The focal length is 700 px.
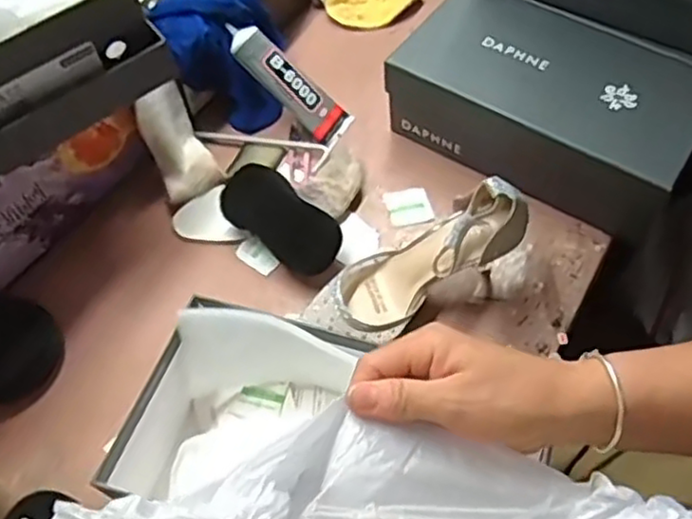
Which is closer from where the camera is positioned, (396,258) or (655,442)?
(655,442)

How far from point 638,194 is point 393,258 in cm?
22.8

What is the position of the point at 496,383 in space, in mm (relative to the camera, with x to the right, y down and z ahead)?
(79, 64, 352)

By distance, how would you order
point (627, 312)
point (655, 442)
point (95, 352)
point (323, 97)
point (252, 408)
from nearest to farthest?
point (655, 442), point (252, 408), point (95, 352), point (323, 97), point (627, 312)

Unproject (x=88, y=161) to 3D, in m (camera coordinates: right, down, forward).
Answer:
(-0.236, -0.091, 0.681)

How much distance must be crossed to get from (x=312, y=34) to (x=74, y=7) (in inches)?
15.50

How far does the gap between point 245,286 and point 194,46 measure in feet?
0.805

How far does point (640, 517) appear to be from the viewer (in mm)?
336

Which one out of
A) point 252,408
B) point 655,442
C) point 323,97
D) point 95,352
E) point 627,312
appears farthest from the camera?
point 627,312

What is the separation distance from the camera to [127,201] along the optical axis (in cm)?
71.6

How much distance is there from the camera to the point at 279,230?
2.194 ft

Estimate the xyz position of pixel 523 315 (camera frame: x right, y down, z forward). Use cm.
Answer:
(16.6, 5.2, 62.9)

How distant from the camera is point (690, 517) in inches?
13.10

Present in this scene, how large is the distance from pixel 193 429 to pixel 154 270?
176mm

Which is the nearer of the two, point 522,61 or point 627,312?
point 522,61

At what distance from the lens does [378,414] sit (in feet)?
1.181

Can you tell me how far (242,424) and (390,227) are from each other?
23.9 cm

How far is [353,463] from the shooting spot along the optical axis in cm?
34.6

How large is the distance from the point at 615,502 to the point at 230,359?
323 millimetres

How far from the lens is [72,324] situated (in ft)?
2.192

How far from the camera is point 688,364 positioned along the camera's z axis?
37.0 centimetres

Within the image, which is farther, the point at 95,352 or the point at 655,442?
the point at 95,352

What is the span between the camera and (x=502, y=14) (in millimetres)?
707
